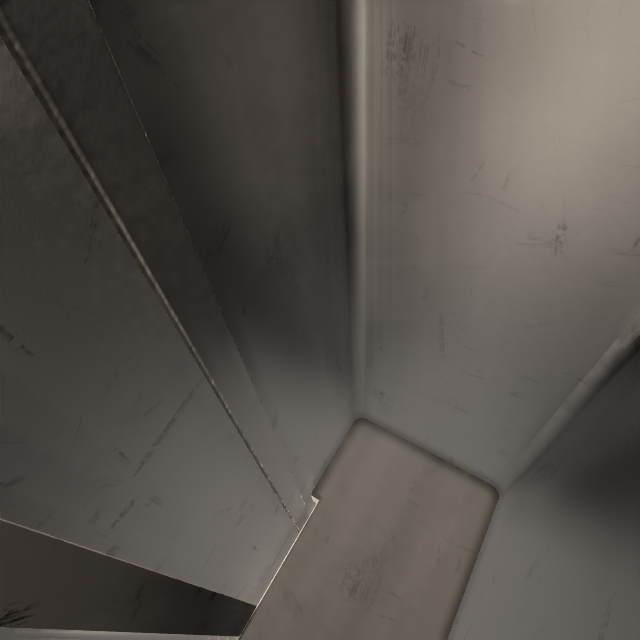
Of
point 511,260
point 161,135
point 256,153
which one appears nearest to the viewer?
point 161,135

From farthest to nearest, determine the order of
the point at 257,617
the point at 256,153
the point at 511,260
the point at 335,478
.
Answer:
the point at 335,478
the point at 257,617
the point at 511,260
the point at 256,153

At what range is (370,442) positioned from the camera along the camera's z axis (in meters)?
0.26

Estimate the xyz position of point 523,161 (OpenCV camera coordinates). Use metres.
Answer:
(0.047, -0.037, 0.102)

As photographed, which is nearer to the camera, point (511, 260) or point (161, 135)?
point (161, 135)

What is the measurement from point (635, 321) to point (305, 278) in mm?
91

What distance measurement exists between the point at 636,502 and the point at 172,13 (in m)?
0.11

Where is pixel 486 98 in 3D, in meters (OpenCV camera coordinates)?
(0.037, -0.049, 0.096)

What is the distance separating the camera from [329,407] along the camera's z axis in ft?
0.69

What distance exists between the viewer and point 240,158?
8.7cm

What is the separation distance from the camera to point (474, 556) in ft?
0.73

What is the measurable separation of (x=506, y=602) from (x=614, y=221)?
0.377 ft

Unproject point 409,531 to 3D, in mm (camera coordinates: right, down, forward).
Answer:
(48, 112, 231)

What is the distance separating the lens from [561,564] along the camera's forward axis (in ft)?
0.34

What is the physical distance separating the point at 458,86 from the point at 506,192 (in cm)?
2.8

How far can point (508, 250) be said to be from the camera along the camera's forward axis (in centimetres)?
12.2

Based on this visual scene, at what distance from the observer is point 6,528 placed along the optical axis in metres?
0.07

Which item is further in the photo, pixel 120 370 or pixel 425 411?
pixel 425 411

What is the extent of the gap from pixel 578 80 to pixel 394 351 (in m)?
0.13

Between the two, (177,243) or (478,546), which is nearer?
(177,243)

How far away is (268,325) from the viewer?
4.89 inches

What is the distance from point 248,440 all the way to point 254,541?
0.260ft

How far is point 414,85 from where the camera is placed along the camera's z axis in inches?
4.03
